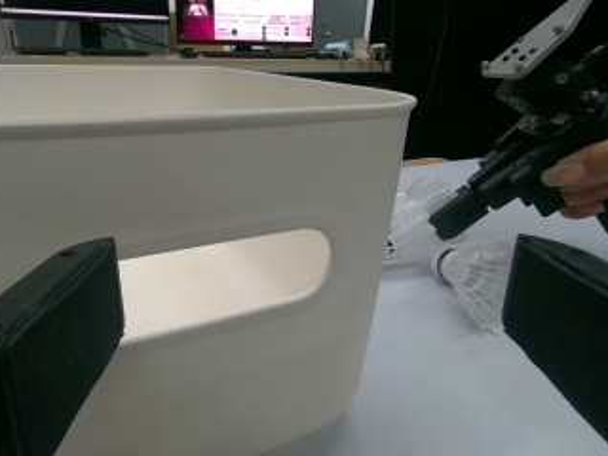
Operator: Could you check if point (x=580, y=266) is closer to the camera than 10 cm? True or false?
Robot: True.
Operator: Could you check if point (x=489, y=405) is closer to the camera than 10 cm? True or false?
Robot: False.
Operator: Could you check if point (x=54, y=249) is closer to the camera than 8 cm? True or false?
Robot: False.
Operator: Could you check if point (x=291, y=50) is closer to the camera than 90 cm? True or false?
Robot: False.
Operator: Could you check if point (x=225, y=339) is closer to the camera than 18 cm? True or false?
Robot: True.
